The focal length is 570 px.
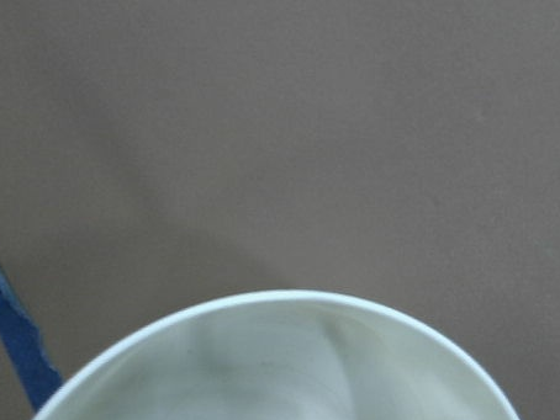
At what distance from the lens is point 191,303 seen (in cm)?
15.9

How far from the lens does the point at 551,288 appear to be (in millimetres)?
176

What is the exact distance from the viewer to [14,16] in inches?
5.77

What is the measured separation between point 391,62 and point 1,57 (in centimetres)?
10.4

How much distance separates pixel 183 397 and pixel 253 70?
93 millimetres

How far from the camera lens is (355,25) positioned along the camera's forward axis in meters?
0.161

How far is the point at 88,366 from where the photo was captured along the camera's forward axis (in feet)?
0.502

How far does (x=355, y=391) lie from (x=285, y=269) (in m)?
0.041

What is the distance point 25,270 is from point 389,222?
10.1 cm

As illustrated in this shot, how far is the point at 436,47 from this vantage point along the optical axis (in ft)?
0.542

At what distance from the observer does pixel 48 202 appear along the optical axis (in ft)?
0.496

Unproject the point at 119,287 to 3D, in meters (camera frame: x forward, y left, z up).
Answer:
(0.155, 0.044, -0.021)

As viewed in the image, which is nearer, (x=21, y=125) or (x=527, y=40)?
(x=21, y=125)

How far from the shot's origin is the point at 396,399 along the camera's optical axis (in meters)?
0.164

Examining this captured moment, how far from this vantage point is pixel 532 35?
169mm

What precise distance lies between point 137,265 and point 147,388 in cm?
3.4

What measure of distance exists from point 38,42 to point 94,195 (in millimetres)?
41

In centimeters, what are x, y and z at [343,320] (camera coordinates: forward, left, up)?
(16.1, -1.8, -3.1)

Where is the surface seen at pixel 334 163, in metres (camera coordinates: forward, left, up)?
(0.163, -0.016, 0.013)
